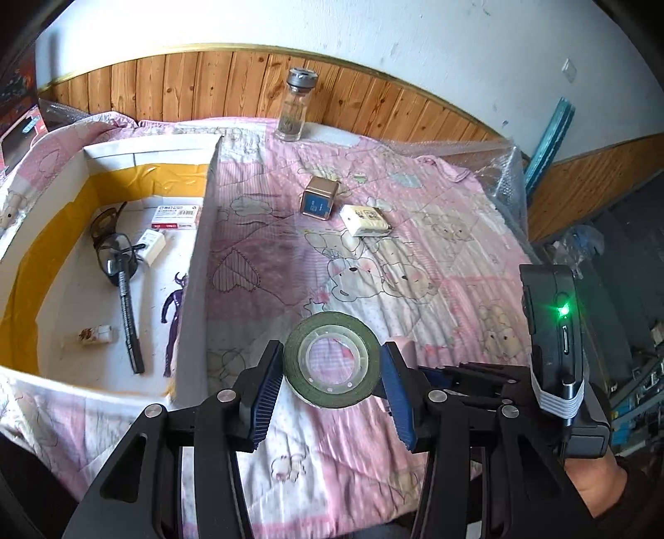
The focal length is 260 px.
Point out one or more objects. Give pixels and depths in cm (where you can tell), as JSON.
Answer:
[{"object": "small gold-and-blue cube box", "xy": [317, 201], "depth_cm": 37.7}, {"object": "glass bottle", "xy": [297, 105]}, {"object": "black pen", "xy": [128, 319], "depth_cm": 19.7}, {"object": "small white charger", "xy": [152, 246], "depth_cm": 25.4}, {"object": "white packet", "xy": [365, 219], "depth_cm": 38.3}, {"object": "white box", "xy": [194, 265]}]

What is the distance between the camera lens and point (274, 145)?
1.711 feet

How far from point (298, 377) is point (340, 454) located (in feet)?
0.498

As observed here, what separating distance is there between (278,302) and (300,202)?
199 millimetres

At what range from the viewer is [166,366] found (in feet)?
0.664

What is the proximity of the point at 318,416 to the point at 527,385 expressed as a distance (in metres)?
0.185

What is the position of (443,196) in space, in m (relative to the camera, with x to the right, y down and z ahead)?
(0.302, -0.229, 0.616)

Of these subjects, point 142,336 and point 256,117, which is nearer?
point 142,336

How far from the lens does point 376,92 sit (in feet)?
1.810

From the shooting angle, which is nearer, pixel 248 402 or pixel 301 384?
pixel 248 402

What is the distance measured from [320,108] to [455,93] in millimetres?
425

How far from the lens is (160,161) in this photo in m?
0.258

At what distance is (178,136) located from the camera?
240 millimetres

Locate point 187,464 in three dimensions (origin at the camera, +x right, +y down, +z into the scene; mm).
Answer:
(-127, 162, 153)

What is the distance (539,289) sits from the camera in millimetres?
87

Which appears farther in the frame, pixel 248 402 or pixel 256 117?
pixel 256 117

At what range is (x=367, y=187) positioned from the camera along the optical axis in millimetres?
512

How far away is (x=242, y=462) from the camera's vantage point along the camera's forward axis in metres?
0.171
